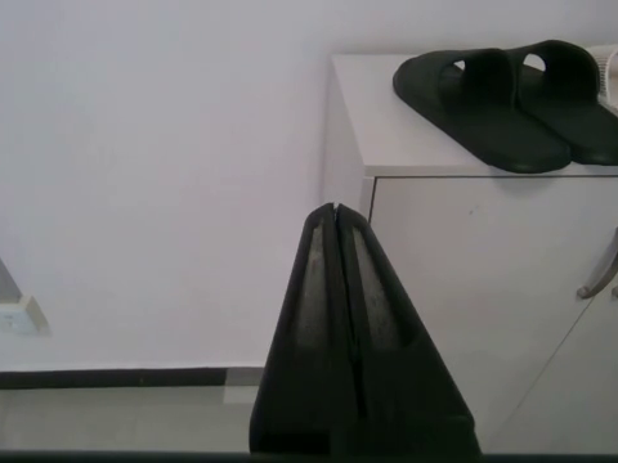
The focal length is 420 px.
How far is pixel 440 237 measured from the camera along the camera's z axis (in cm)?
31.2

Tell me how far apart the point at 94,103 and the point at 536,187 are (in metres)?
0.459

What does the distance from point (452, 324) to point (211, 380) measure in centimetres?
57.5

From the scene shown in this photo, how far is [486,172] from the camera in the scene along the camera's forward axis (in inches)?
11.02

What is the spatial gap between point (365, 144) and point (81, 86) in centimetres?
35.4

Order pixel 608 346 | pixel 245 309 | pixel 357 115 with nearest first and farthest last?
pixel 357 115, pixel 608 346, pixel 245 309

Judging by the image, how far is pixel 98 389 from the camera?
2.646 feet

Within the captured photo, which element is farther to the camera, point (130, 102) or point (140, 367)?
point (140, 367)

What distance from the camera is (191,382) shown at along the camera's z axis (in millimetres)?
815

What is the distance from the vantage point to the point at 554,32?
18.89 inches

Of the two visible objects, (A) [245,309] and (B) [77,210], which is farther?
(A) [245,309]

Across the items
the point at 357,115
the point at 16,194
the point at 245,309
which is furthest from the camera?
the point at 245,309

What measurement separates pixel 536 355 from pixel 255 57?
0.437 m

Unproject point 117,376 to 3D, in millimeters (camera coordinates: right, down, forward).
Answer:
(-365, 277, 786)

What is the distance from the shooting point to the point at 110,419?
77.3 cm

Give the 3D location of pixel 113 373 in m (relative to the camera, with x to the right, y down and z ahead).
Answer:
(-0.370, 0.270, 0.780)

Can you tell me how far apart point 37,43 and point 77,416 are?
663 millimetres

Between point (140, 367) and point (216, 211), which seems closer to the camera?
point (216, 211)

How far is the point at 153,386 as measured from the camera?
2.679 feet

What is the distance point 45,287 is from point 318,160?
472 mm

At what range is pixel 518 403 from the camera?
50.2cm

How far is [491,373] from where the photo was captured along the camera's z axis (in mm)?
452

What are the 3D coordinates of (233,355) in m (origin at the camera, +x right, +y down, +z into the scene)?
(-0.142, 0.234, 0.783)
